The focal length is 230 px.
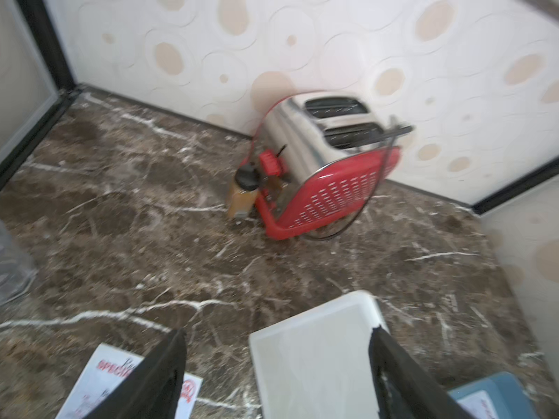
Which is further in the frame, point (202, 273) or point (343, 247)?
point (343, 247)

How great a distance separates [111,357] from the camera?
0.976 feet

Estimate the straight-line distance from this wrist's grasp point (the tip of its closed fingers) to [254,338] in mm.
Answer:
284

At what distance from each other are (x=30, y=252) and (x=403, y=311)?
0.637 metres

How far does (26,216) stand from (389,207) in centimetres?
72.4

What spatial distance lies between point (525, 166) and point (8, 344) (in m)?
1.120

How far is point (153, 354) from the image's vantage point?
3.08 inches

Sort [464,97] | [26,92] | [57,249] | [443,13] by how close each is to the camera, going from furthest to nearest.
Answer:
[464,97], [26,92], [443,13], [57,249]

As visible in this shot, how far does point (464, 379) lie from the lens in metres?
0.452

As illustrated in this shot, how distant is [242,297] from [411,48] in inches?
21.03

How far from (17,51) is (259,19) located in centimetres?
42.8

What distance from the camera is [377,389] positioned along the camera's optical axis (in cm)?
8.9

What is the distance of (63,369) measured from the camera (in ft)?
0.915

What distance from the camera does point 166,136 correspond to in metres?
0.500

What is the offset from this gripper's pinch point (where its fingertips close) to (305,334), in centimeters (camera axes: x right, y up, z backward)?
(3.1, -8.4, -17.5)

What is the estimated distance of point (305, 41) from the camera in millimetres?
450

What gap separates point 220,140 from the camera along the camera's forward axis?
545mm

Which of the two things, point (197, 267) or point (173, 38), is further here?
point (173, 38)

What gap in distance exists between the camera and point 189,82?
513 mm

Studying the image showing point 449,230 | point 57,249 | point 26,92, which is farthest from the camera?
point 449,230

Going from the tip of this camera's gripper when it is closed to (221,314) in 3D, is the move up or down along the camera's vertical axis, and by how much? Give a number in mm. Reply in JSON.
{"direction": "down", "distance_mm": 104}

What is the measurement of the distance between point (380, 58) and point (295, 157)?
29.6 centimetres

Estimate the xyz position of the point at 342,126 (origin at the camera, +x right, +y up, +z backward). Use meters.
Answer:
(0.103, 0.126, -0.382)

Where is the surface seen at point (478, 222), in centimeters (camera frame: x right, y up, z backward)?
(61.1, -3.9, -72.8)

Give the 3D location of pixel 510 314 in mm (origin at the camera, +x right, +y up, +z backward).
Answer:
(563, -240, -577)

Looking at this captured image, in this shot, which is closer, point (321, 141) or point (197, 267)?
point (321, 141)

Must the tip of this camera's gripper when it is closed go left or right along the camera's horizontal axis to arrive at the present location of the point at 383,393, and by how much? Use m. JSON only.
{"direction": "right", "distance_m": 0.038}
